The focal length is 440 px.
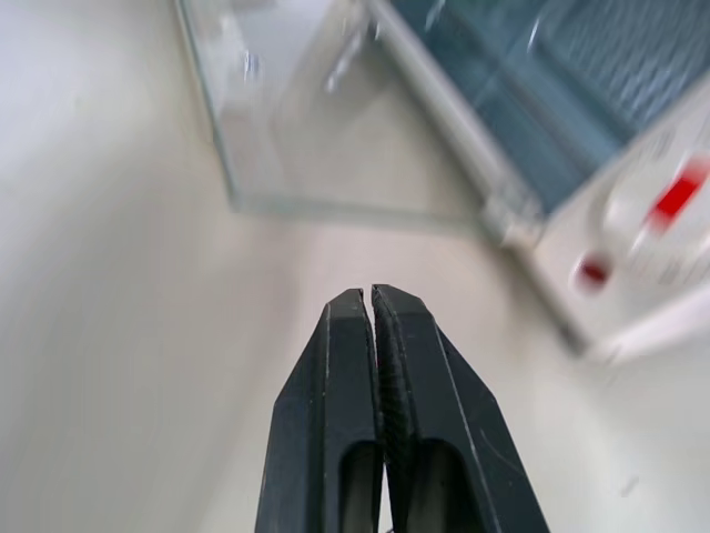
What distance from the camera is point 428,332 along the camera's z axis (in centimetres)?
7.3

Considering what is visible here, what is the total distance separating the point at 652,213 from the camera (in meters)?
0.157

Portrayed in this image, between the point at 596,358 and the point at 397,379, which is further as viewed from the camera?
the point at 596,358

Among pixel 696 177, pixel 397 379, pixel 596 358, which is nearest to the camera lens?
pixel 397 379

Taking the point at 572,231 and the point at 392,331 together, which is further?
the point at 572,231

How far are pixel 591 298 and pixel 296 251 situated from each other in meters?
0.128

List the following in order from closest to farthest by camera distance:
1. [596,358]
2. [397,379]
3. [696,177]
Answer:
1. [397,379]
2. [696,177]
3. [596,358]

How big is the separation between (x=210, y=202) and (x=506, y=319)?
0.148 m

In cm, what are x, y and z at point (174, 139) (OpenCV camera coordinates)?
(-8.5, -6.1, 21.0)

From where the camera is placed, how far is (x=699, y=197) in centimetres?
14.4

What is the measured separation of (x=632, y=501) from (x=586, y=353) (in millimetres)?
61

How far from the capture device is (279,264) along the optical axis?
18.2cm

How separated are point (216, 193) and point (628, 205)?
0.170 m

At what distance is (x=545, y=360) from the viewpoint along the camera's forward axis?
20.1cm

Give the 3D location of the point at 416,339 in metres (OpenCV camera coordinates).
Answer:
(0.011, 0.012, 0.071)

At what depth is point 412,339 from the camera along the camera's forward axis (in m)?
0.071

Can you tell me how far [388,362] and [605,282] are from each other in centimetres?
14.5

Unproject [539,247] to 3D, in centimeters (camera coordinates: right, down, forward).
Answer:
(8.8, -0.9, 20.2)

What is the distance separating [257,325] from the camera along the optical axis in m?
0.161

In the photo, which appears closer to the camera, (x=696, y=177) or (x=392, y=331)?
(x=392, y=331)

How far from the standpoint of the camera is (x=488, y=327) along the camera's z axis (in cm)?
20.3

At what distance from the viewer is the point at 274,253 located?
18.5 cm

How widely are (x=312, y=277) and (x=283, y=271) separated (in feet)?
0.040
